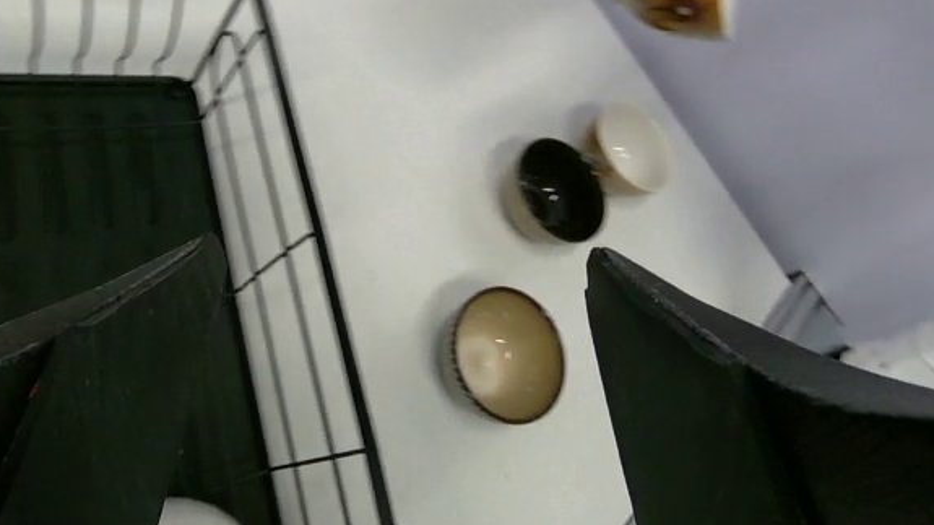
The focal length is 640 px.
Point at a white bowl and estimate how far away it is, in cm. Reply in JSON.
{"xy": [631, 147], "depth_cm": 75.8}
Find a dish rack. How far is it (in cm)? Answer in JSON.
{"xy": [103, 121], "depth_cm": 46.5}
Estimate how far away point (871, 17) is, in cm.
71.9
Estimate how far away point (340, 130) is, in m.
0.600
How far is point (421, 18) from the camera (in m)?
0.718
